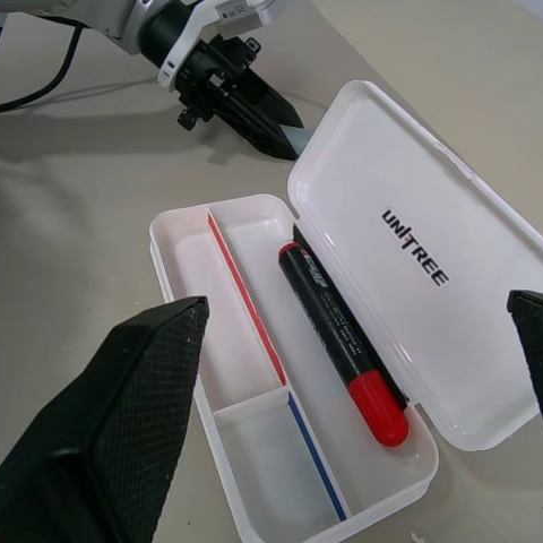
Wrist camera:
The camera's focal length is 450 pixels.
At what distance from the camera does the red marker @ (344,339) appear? 0.219m or so.
